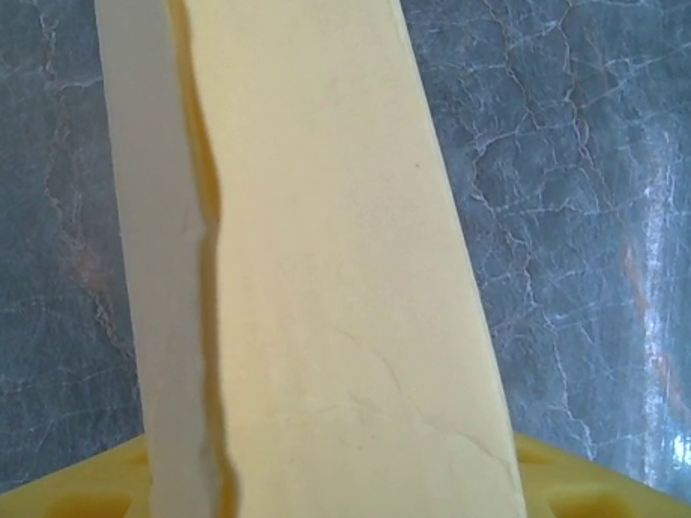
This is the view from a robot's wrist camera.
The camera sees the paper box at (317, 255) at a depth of 6.5 centimeters.
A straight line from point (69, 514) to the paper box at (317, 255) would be 4.1 centimeters long.
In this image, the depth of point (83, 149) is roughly 18.6 centimeters.
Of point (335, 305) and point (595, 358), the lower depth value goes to point (335, 305).
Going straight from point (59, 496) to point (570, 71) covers 18.6 centimeters.
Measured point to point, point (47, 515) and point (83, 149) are 14.7 centimeters apart.
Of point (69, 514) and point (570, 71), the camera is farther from point (570, 71).
